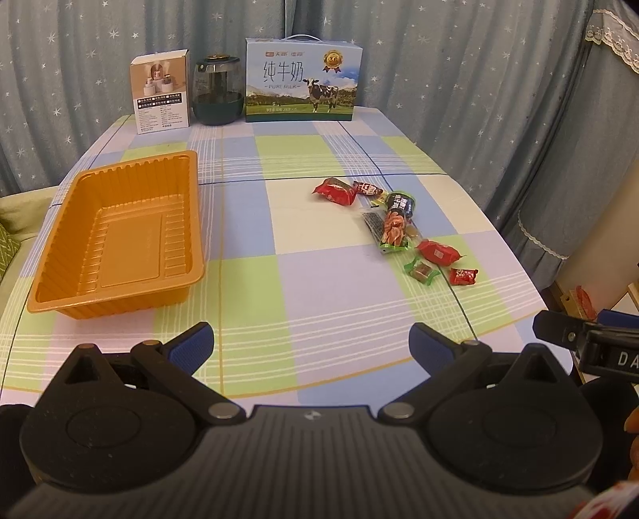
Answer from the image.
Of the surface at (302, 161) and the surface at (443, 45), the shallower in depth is the surface at (302, 161).
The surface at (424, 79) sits 849 mm from the camera.
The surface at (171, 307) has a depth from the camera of 309 mm.
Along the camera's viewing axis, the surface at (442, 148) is 1171 mm out.
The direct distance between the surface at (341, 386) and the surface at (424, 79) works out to 998 mm.
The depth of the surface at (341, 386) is 271 mm.
